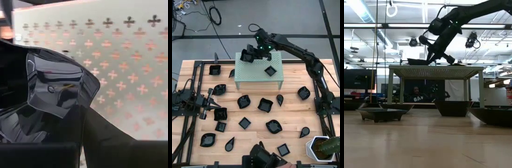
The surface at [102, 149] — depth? 6.3cm
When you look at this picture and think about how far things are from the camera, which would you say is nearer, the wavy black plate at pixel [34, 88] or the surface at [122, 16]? the surface at [122, 16]
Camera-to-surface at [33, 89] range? 13.7cm
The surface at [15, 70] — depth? 13.4cm
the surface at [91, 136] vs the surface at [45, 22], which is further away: the surface at [45, 22]
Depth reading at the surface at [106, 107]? 13.6cm
